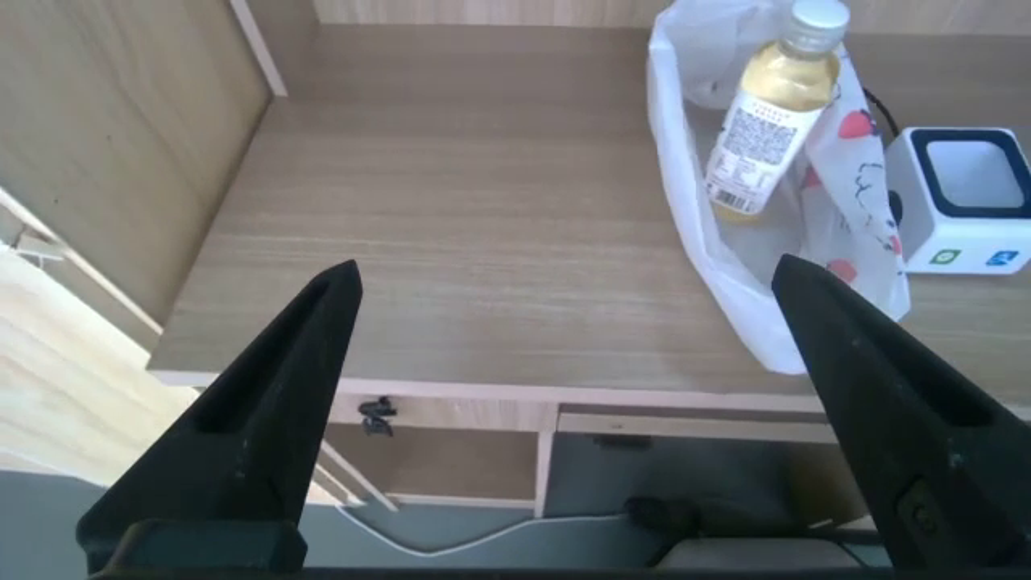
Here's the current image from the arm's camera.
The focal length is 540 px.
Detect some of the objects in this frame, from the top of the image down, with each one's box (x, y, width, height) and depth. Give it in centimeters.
- white plastic bag: [648, 0, 262, 374]; 45.2 cm
- small black object: [773, 256, 258, 313]; 7.8 cm
- small black object: [358, 396, 38, 41]; 45.4 cm

